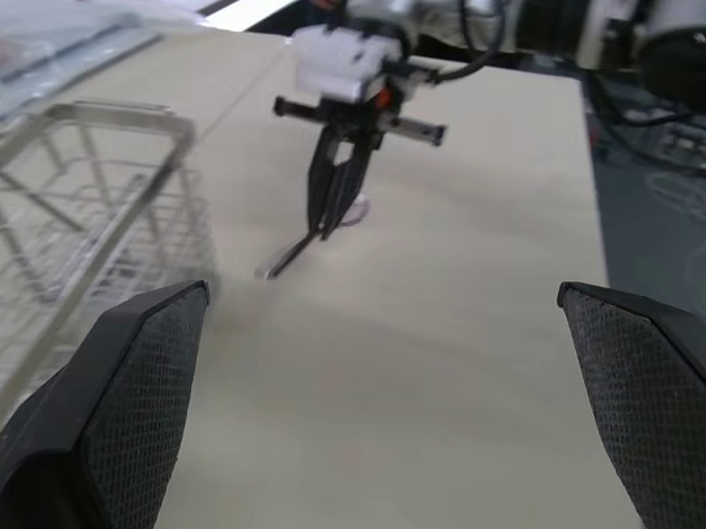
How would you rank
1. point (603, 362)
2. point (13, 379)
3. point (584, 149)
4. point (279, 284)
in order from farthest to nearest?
point (584, 149)
point (279, 284)
point (13, 379)
point (603, 362)

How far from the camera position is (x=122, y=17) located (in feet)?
2.451

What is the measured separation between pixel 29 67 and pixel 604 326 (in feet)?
2.244

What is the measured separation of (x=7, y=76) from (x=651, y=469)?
0.683 metres

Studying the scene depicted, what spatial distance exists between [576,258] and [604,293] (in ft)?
1.138

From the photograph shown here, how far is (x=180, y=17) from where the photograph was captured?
757 mm

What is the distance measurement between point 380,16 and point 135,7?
2.124ft

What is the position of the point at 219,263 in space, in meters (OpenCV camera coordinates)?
(-0.100, -0.001, 0.386)

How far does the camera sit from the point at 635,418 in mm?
78

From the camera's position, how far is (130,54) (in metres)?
0.694

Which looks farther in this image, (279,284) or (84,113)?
(279,284)

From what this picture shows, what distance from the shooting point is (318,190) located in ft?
1.098

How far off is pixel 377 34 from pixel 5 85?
468mm

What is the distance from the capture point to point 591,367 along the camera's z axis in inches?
3.70

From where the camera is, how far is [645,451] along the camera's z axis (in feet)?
0.249

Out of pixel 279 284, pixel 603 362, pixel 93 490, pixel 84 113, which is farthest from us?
pixel 279 284

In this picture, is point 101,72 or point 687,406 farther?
point 101,72

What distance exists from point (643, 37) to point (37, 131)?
1.141ft

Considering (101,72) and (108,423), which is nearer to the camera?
(108,423)

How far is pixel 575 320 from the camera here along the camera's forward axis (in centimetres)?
10.0

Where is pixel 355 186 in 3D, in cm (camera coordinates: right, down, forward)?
(0.2, -5.1, 33.9)

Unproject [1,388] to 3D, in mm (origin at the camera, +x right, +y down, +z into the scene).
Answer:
(-129, 46, 184)

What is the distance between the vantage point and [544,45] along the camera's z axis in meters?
0.314
